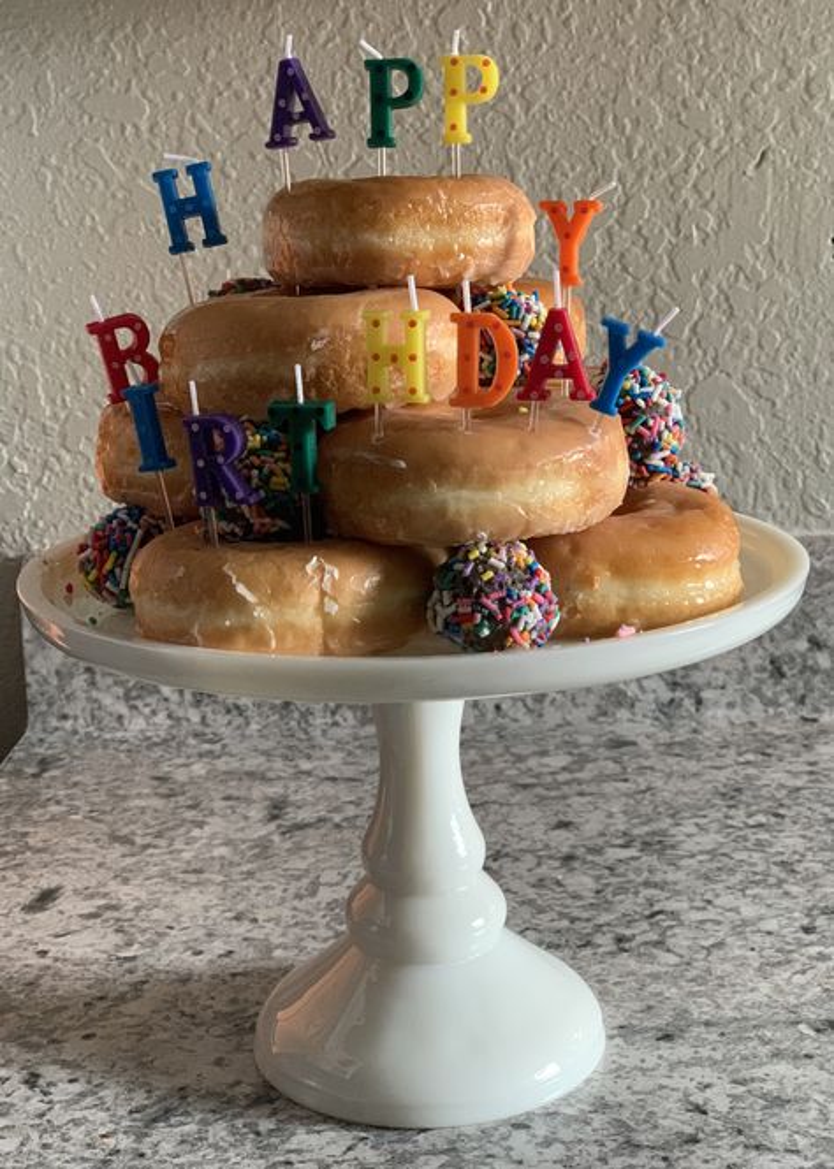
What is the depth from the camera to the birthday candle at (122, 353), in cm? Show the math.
Opposite edges: (95, 319), (122, 402)
Actual span across the view ≈ 4.4 cm
Span in the image = √((122 − 95)² + (402 − 319)²) = 87 px
Focal length ≈ 1770 px
Distance = focal length × actual span ÷ span in the image = 1770 × 4.4 ÷ 87 = 89.5 cm
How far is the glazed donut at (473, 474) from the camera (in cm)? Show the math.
Opposite edges: (320, 482), (629, 469)
Actual span across the view ≈ 13.7 cm
Span in the image = √((629 − 320)² + (482 − 469)²) = 309 px
Distance = focal length × actual span ÷ span in the image = 1770 × 13.7 ÷ 309 = 78.5 cm
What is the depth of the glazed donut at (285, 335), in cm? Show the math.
Opposite edges: (159, 361), (457, 342)
Actual span across the view ≈ 13.7 cm
Span in the image = √((457 − 159)² + (361 − 342)²) = 299 px
Distance = focal length × actual span ÷ span in the image = 1770 × 13.7 ÷ 299 = 81.1 cm
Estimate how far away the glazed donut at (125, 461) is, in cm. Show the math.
Opposite edges: (161, 406), (161, 519)
Actual span across the view ≈ 5.7 cm
Span in the image = 519 − 406 = 113 px
Distance = focal length × actual span ÷ span in the image = 1770 × 5.7 ÷ 113 = 89.3 cm
